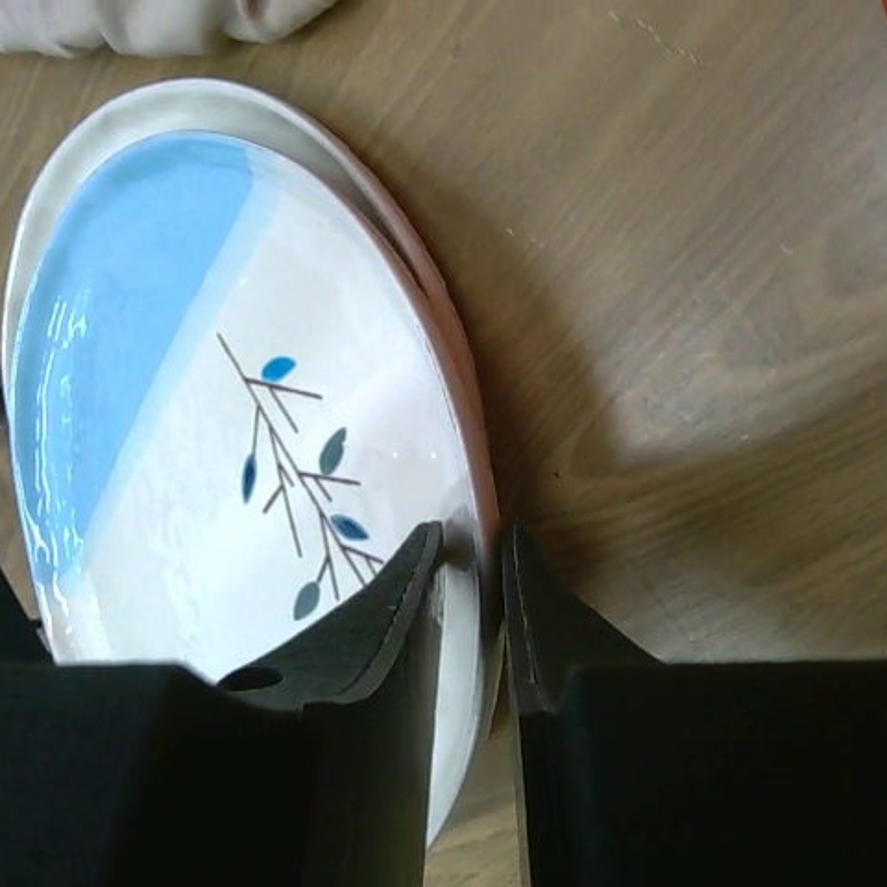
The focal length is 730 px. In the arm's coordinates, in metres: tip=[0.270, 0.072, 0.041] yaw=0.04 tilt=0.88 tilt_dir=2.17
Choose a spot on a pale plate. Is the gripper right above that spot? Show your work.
Pale plate: at (241, 411)
Where the gripper would land: (538, 514)
Error right in the picture ≈ -0.085 m
Error up in the picture ≈ 0.022 m
Picture right, in the arm's axes = (cos(yaw), sin(yaw)) = (cos(0.04), sin(0.04)) = (0.999, 0.040)
Picture up, in the arm's axes = (-sin(yaw), cos(yaw)) = (-0.040, 0.999)
Move = error right × picture right + error up × picture up = -0.085 × (0.999, 0.040) + 0.022 × (-0.040, 0.999) = (-0.086, 0.019) m
Target = tip + move = (0.270, 0.072) + (-0.086, 0.019) = (0.184, 0.091) m
Length of the move = √((-0.086)² + 0.019²) = 0.088 m
Lined up (within 0.02 m)? 0.088 ≥ 0.02, so no
